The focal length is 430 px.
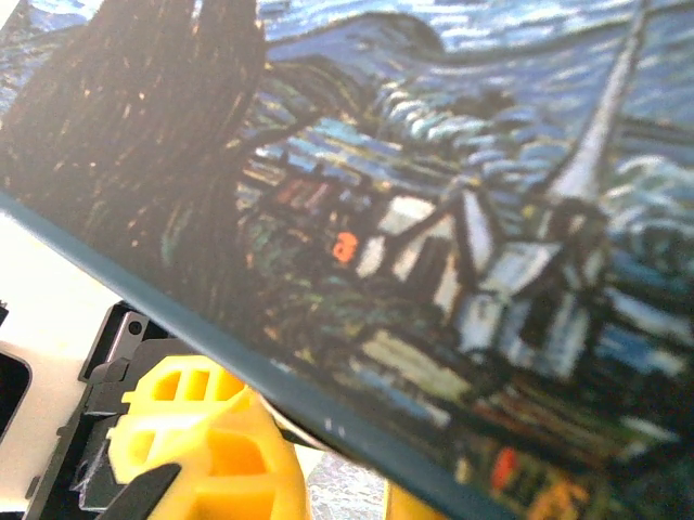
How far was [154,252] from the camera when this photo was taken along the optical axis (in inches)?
2.71

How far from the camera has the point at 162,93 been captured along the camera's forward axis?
0.253 feet

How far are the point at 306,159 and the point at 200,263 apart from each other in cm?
2.3

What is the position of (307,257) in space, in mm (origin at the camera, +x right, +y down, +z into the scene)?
(-6, 0, 60)

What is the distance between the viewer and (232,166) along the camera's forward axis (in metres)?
0.069

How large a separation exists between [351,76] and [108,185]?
0.047 metres

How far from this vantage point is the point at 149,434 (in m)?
0.123

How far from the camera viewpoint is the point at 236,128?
71mm

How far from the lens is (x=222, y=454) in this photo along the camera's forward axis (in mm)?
68

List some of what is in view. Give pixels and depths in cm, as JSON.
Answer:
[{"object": "painted lid", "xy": [434, 217], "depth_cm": 5.6}]

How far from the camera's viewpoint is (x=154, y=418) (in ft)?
0.412

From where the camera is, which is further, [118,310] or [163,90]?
[118,310]

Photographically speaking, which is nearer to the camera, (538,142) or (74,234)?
(538,142)

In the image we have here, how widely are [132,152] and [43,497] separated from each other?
0.386ft

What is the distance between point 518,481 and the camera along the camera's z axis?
0.155 feet

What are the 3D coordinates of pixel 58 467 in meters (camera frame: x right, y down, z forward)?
(-0.091, 0.065, 0.130)

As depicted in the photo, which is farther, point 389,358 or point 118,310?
point 118,310
